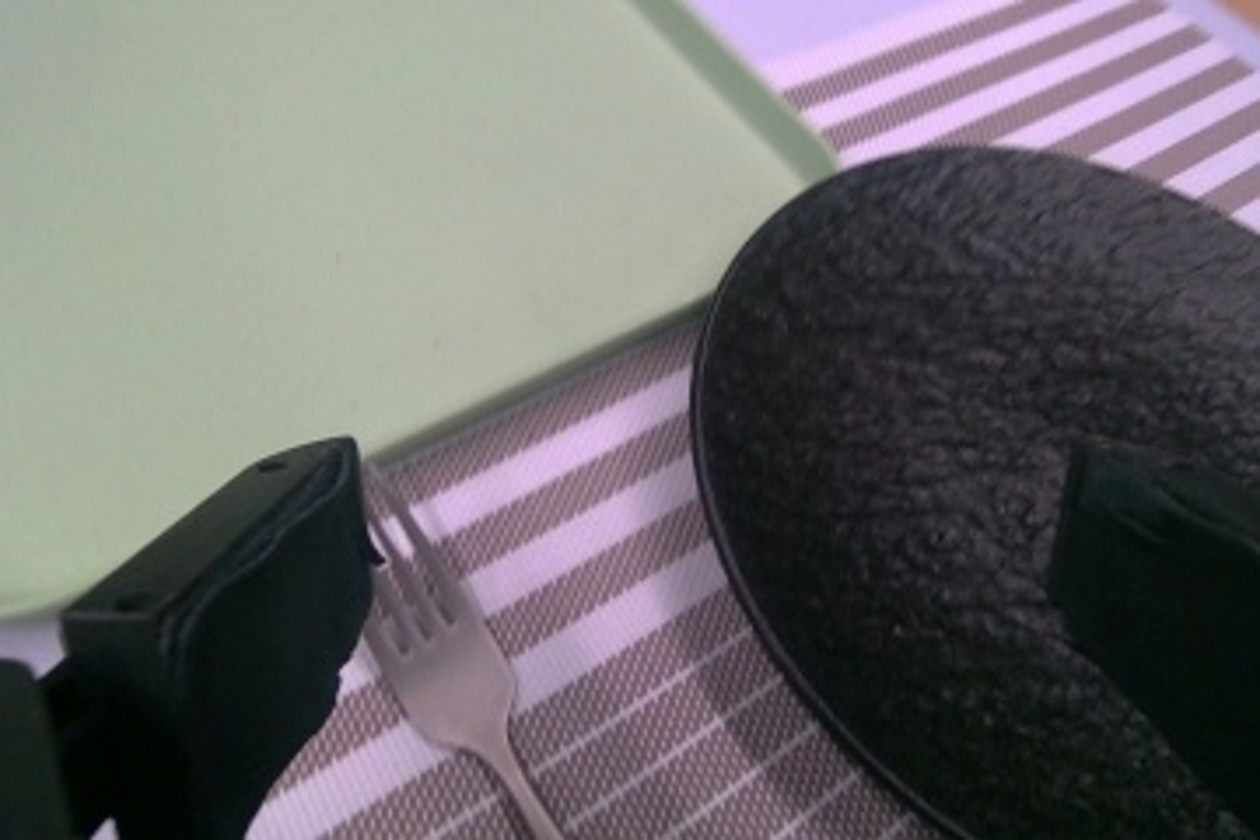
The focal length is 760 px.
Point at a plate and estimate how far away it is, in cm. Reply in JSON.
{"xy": [1020, 474], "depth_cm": 19.7}
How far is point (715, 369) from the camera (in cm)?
18.7
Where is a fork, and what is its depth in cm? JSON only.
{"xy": [442, 673], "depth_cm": 16.7}
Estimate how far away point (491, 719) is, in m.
0.163
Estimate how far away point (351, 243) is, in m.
0.221
